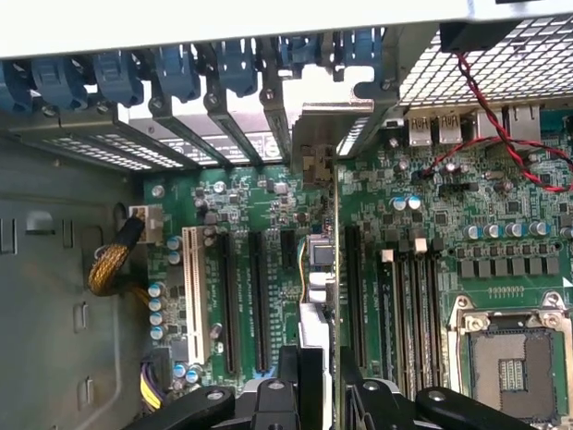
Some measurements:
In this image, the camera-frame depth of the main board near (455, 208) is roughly 0.232 m.
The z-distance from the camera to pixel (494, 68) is 0.155 m.
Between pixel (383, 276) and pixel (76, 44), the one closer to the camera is pixel (76, 44).
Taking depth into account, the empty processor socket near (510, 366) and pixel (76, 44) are 0.273 m apart.
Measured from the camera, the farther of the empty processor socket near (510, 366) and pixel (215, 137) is the empty processor socket near (510, 366).
